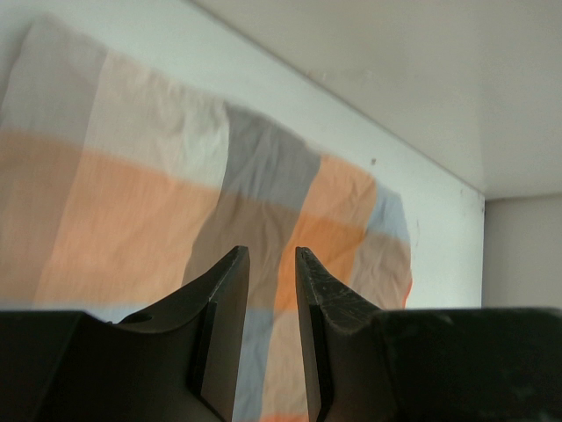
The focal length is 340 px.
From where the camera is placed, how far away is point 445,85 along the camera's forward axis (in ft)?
1.247

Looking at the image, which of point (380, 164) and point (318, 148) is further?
point (380, 164)

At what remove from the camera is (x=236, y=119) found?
11.52 inches

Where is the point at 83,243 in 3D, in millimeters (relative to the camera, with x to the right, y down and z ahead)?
(-135, 19, 230)

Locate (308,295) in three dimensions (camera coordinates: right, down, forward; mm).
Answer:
(7, 21, 91)

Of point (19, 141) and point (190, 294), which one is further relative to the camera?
point (19, 141)

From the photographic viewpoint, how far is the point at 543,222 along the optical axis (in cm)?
68.7

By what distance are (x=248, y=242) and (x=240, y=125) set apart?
104mm

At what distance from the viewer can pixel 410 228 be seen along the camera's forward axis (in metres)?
0.526

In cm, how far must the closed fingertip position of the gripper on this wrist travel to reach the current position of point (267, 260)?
18.3

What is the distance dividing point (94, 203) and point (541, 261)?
78.6 cm

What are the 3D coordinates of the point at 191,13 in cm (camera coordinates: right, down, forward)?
(-8.3, -18.4, 30.9)

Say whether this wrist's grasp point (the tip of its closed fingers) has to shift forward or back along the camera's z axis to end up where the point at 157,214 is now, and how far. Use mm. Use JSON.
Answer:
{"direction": "forward", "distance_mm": 111}

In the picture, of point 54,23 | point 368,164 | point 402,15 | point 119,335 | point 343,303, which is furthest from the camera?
point 368,164

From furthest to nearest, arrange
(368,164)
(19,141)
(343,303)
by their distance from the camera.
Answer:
(368,164) > (19,141) > (343,303)

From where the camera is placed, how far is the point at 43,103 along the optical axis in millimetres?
209

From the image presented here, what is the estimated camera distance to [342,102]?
17.42 inches

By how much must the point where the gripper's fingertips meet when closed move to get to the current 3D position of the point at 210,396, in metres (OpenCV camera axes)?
(-0.010, 0.023, -0.075)

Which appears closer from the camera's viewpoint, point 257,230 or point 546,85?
point 257,230

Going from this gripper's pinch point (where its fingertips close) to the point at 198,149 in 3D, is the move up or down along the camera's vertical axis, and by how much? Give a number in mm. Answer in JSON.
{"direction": "up", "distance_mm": 69}

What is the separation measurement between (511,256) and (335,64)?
59.9 centimetres

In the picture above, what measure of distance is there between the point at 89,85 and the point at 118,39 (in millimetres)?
66

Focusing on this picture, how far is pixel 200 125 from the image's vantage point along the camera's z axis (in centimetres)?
27.6

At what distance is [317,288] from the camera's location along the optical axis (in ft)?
0.310

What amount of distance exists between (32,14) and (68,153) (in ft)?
0.339

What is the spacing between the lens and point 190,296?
0.089m

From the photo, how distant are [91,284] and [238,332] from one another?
163mm
